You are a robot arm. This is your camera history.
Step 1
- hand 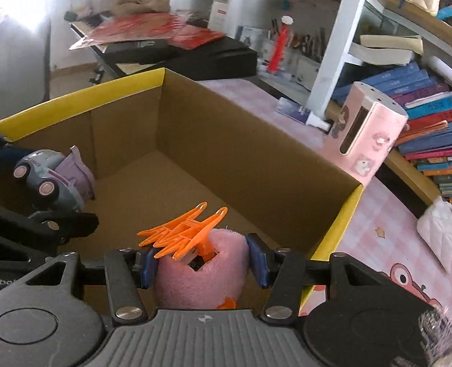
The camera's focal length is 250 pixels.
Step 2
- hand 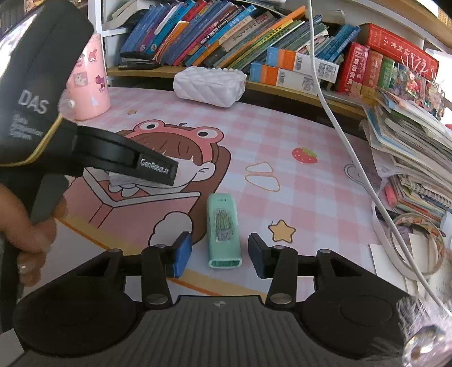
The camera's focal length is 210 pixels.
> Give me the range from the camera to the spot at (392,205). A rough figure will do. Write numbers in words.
eight inches
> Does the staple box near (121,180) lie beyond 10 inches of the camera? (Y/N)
N
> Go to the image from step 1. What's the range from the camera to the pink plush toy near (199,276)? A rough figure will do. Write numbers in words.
four inches
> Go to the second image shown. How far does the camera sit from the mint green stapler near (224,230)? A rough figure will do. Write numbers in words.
five inches
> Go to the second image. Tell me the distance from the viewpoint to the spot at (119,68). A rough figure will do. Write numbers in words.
eighteen inches
